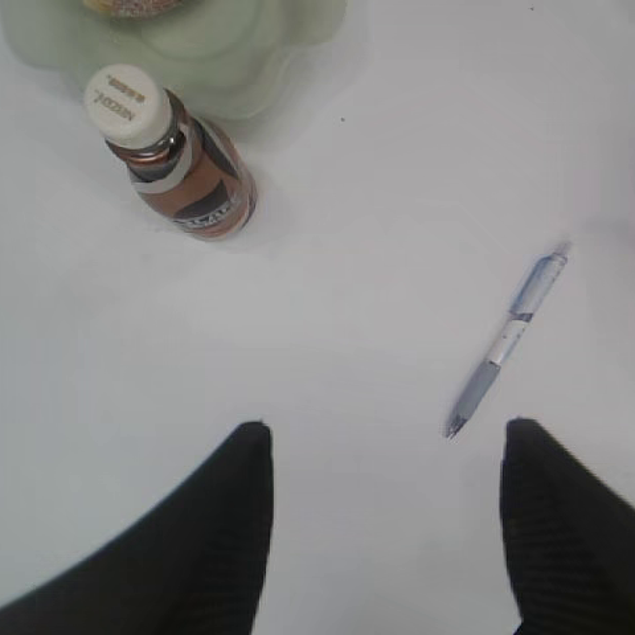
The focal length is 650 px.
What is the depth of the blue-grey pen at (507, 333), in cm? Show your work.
Actual span ≈ 14.7 cm
Edge pixels: (446, 435), (563, 243)
Span in pixels = √((563 − 446)² + (435 − 243)²) = 225 px
Depth = focal length × actual span / span in pixels = 650 × 14.7 / 225 = 42.5 cm
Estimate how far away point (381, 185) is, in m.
0.433
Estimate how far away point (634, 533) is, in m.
0.081
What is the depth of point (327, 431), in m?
0.417
